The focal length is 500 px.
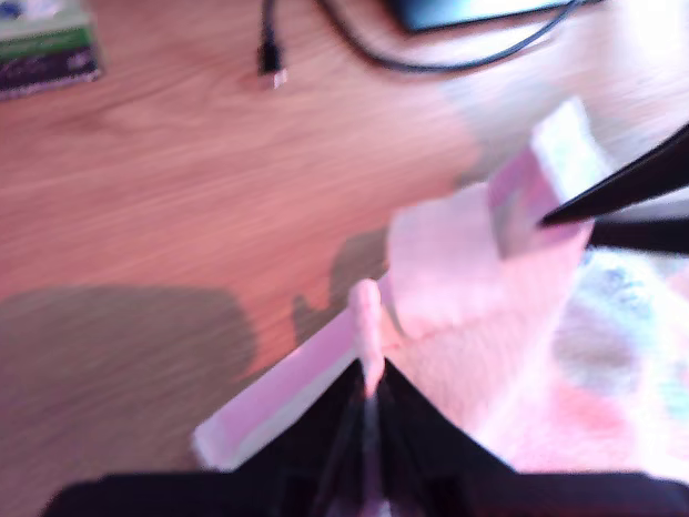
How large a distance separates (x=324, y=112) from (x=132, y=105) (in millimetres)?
87

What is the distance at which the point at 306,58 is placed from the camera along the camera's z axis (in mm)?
265

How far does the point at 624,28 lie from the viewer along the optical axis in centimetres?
34.8

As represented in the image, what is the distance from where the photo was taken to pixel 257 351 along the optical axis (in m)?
0.185

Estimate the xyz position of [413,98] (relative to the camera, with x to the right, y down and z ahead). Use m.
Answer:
(0.037, -0.085, 0.268)

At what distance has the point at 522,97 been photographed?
28.8 centimetres

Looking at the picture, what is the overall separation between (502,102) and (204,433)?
23.0 cm

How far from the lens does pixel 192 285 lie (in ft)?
0.630

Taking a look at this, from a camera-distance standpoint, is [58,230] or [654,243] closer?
[654,243]

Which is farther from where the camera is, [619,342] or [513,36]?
[513,36]

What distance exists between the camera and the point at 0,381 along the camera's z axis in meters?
0.162

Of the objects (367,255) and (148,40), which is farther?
(148,40)

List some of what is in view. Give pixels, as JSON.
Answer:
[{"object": "black cable", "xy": [270, 50]}, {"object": "towel", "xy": [468, 272]}]

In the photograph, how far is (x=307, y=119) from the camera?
0.245 m

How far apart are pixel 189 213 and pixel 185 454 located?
93mm

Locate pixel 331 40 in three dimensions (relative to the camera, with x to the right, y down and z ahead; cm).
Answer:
(-0.7, -11.8, 27.6)

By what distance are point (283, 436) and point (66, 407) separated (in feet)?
0.352

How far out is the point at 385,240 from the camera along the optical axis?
0.221m
